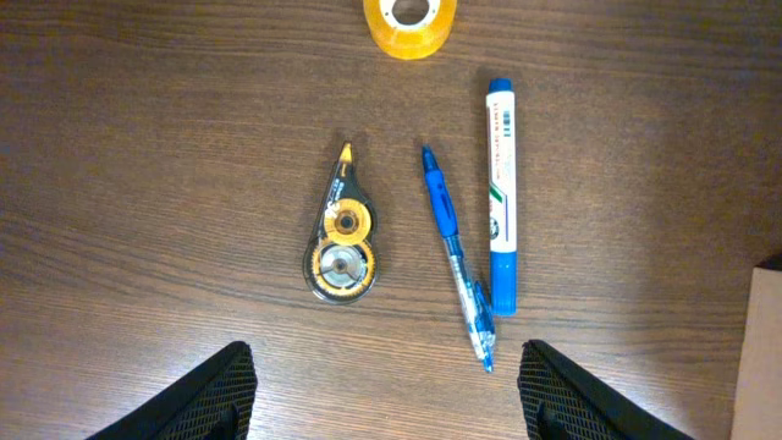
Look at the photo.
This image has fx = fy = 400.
If the image is given a quarter turn counterclockwise, would the yellow-and-black correction tape dispenser at pixel <340, 262> end up below or above the blue pen at pixel <477, 311>? below
Spin the picture a full turn in its own plane. Which side of the blue pen at pixel <477, 311> is the yellow-and-black correction tape dispenser at pixel <340, 262> on then, right or left? left
